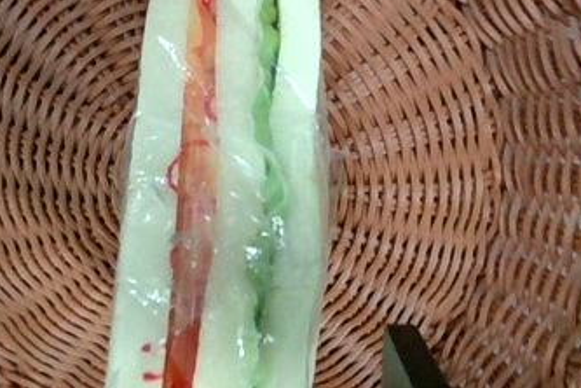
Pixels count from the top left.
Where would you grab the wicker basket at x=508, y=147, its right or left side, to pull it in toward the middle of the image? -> left
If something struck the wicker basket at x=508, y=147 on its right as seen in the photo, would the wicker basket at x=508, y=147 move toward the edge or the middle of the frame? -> the middle
